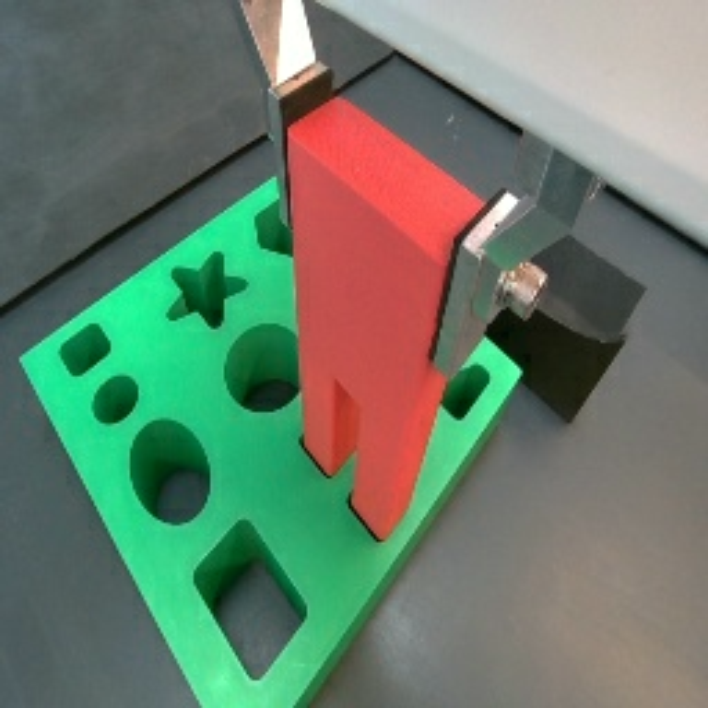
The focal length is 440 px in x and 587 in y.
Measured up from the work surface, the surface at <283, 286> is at 0.047 meters.
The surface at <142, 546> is 0.048 meters above the work surface.
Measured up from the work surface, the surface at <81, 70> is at 0.082 meters.
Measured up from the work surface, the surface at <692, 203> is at 0.238 meters.
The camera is 0.274 meters above the work surface.
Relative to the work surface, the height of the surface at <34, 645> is 0.000 meters.
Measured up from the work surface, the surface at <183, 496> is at 0.000 meters.
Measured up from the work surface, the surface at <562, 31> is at 0.247 meters.
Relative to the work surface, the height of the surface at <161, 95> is 0.055 meters.
